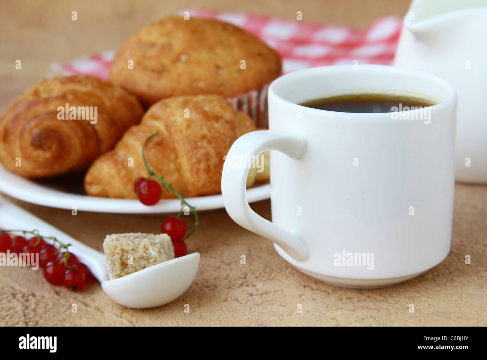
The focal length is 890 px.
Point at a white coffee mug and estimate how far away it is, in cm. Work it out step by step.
Pixel: (352, 176)
Opposite edges: (223, 170), (453, 182)
Size in pixels = √((453 − 223)² + (182 − 170)²) = 230 px
Real size ≈ 8.5 cm
Depth = focal length × real size / size in pixels = 890 × 8.5 / 230 = 32.9 cm
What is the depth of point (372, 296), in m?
0.34
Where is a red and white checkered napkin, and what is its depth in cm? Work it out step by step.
Pixel: (287, 43)
Opposite edges: (50, 65), (399, 33)
Size in pixels = √((399 − 50)² + (65 − 33)²) = 350 px
Real size ≈ 24.1 cm
Depth = focal length × real size / size in pixels = 890 × 24.1 / 350 = 61.3 cm
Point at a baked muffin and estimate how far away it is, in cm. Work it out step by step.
Pixel: (197, 64)
Opposite edges: (116, 55), (279, 72)
Size in pixels = √((279 − 116)² + (72 − 55)²) = 164 px
Real size ≈ 8.6 cm
Depth = focal length × real size / size in pixels = 890 × 8.6 / 164 = 46.7 cm
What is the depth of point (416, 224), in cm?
33.0
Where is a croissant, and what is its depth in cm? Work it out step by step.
Pixel: (173, 147)
Opposite edges: (85, 186), (248, 117)
Size in pixels = √((248 − 85)² + (186 − 117)²) = 177 px
Real size ≈ 7.9 cm
Depth = focal length × real size / size in pixels = 890 × 7.9 / 177 = 39.7 cm
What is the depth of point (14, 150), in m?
0.41
